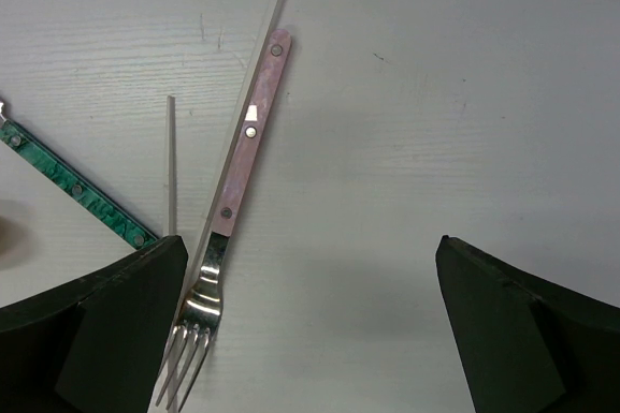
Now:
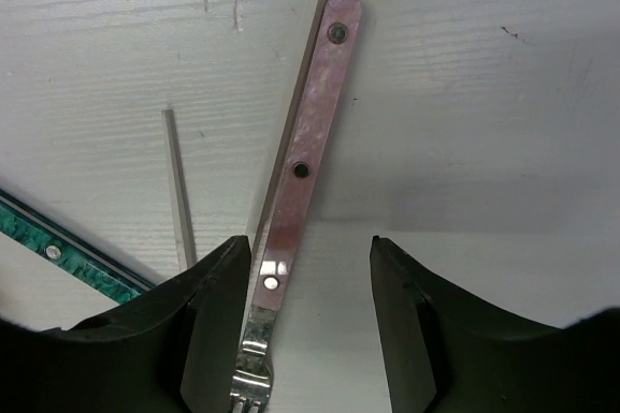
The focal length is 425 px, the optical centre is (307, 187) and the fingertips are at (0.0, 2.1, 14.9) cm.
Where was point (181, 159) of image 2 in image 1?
[175, 127]
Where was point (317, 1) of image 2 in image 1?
[266, 33]
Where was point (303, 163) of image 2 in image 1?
[252, 127]
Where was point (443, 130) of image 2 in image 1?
[342, 113]
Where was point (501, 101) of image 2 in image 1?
[376, 98]
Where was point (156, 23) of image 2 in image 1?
[170, 44]
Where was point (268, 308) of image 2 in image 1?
[222, 234]
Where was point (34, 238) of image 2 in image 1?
[66, 180]
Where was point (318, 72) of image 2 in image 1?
[264, 72]
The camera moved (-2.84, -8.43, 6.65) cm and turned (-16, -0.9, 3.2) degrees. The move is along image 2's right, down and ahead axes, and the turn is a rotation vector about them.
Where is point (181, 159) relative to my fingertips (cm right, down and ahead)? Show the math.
Match in image 1: (175, 127)
Lens distortion: small
Corrected for the turn = (175, 127) rotated by (16, 0.9, -3.2) degrees = (165, 6)
Shift in y = 6 - 159 = -153 px
Pixels from centre = 6 - 187 = -181 px
Depth = (focal length * move down - pixels from centre * move ahead) / shift = (425 * (-8.43) - (-181) * 6.65) / (-153) = (-3582.75 - (-1203.65)) / (-153) = -2379.1 / (-153) = 15.5 cm
Right of the camera = (x - centre x) * depth / focal length = (181 - 307) * 15.5 / 425 = -4.6 cm
Down from the camera = (y - centre y) * depth / focal length = (159 - 187) * 15.5 / 425 = -1.0 cm
Offset = (right, down, depth) - fingertips = (-4.6, -1.0, 15.5) - (0.0, 2.1, 14.9) = (-4.6, -3.1, 0.6) cm
If I closed now, would that point be between the fingertips? no
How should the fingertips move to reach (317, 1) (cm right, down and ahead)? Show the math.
Match in image 1: (266, 33)
Lens distortion: small
Corrected for the turn = (266, 33) rotated by (16, 0.9, -3.2) degrees = (253, -117)
Shift in y = -117 - 1 = -118 px
Pixels from centre = -117 - 187 = -304 px
Depth = (focal length * move down - pixels from centre * move ahead) / shift = (425 * (-8.43) - (-304) * 6.65) / (-118) = (-3582.75 - (-2021.6)) / (-118) = -1561.15 / (-118) = 13.2 cm
Right of the camera = (x - centre x) * depth / focal length = (317 - 307) * 13.2 / 425 = 0.3 cm
Down from the camera = (y - centre y) * depth / focal length = (1 - 187) * 13.2 / 425 = -5.8 cm
Offset = (right, down, depth) - fingertips = (0.3, -5.8, 13.2) - (0.0, 2.1, 14.9) = (0.3, -7.9, -1.7) cm
If I closed now, would that point be between the fingertips? no
